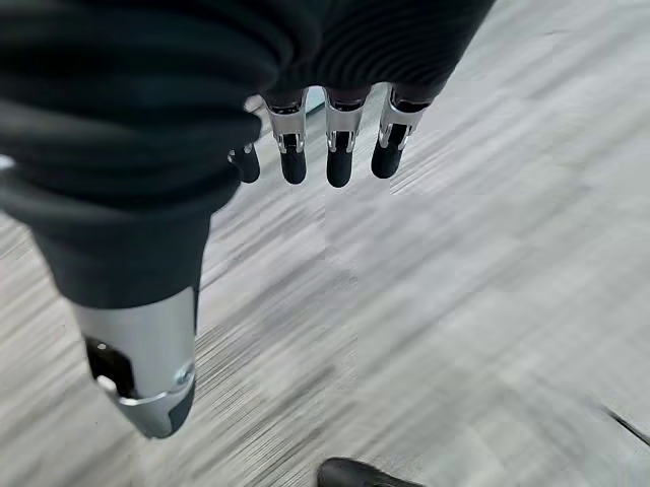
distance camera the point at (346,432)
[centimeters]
57.2
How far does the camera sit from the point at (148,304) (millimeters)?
67
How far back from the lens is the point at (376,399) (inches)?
22.8
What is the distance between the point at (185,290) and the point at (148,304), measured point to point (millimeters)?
8
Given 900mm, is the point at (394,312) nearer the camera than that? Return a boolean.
True
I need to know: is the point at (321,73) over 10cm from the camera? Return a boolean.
False
